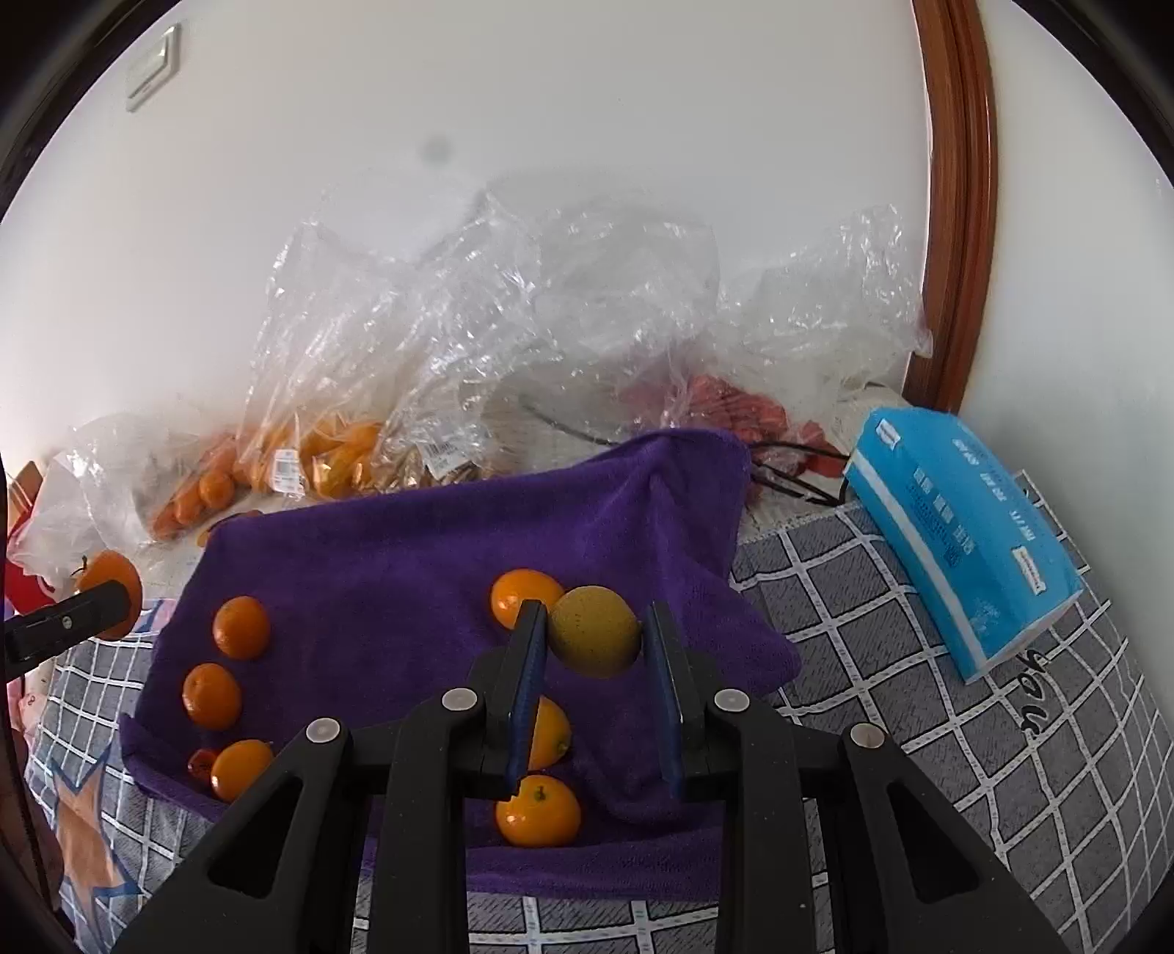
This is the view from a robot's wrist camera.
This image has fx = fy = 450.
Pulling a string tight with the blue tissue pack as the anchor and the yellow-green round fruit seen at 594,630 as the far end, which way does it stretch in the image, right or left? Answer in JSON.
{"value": "left"}

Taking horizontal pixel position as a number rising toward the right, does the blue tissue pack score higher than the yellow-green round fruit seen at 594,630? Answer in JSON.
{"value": "yes"}

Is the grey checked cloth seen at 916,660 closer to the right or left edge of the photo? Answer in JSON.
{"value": "right"}

